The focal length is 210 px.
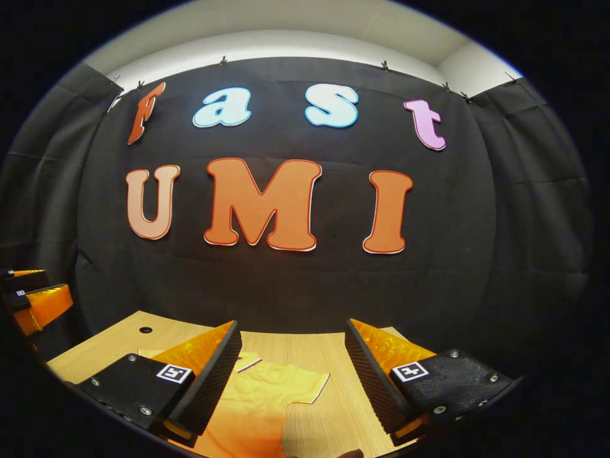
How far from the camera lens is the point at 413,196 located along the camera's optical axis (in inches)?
23.70

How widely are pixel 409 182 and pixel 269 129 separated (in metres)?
0.481

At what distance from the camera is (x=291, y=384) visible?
34.9 centimetres

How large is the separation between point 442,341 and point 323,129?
1.108 metres

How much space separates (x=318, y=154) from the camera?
0.565m

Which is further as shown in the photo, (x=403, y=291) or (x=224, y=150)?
(x=403, y=291)

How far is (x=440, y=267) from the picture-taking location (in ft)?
2.129

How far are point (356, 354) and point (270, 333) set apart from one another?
637mm

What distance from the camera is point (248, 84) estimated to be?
51.9cm

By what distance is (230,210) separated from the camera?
1.863 feet

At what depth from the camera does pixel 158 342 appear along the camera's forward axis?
411 millimetres

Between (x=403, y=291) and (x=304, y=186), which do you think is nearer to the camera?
(x=304, y=186)

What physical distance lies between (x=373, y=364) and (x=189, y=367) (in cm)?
8.9

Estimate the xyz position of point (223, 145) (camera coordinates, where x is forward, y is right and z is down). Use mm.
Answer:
(543, -244, -291)

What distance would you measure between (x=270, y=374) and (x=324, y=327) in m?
0.316

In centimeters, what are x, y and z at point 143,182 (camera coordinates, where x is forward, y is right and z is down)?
(53.2, -55.6, -19.3)

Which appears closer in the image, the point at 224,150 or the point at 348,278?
the point at 224,150

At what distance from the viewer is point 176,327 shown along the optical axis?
0.536 m

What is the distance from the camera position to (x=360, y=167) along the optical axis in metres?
0.578

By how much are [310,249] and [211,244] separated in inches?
11.91

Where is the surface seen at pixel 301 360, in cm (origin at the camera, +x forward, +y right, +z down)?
(46.7, -0.1, 41.9)
